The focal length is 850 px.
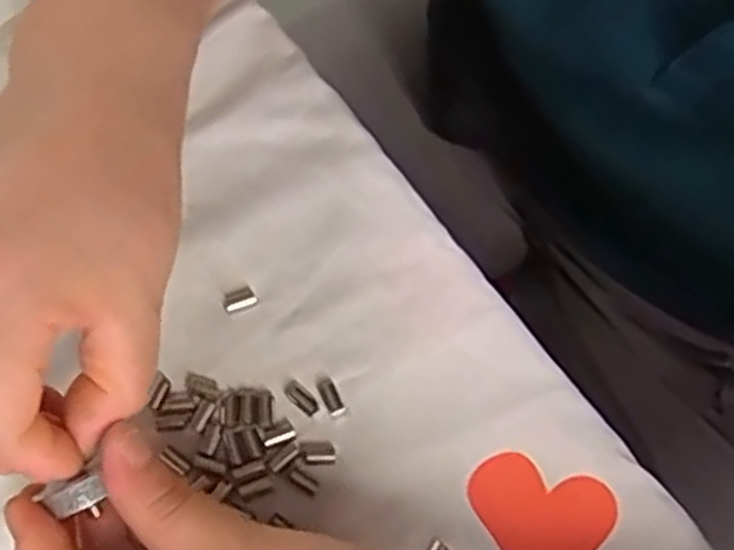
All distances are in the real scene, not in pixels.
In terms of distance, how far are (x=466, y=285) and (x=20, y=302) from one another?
0.166 meters

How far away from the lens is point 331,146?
32.0cm

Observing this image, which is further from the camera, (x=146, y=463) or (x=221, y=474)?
(x=221, y=474)

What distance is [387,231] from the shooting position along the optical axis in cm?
31.0

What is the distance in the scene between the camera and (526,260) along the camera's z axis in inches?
21.91

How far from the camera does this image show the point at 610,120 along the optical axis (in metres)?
0.310

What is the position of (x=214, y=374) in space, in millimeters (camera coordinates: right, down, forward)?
(-52, 34, 286)

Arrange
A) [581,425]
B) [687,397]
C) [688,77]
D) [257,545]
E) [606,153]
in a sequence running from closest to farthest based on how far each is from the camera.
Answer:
1. [257,545]
2. [688,77]
3. [581,425]
4. [606,153]
5. [687,397]

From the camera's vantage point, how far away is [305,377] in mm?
289

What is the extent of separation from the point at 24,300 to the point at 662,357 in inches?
14.03

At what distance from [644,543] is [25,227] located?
213 millimetres

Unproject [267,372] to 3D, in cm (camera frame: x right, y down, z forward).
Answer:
(-3.4, 3.3, 28.8)

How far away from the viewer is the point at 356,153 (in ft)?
1.048

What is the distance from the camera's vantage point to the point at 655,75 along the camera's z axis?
27.5 centimetres

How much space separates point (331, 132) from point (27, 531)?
179 millimetres

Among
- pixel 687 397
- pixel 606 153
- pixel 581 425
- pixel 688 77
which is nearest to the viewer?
pixel 688 77

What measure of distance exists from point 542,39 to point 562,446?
139 mm

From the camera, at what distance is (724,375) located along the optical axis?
0.446 meters

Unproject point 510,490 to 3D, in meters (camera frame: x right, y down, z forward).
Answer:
(0.045, 0.070, 0.283)

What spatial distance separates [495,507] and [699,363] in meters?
0.212

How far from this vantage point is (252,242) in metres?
0.303

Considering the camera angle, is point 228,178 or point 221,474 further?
point 228,178

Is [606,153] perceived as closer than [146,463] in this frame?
No
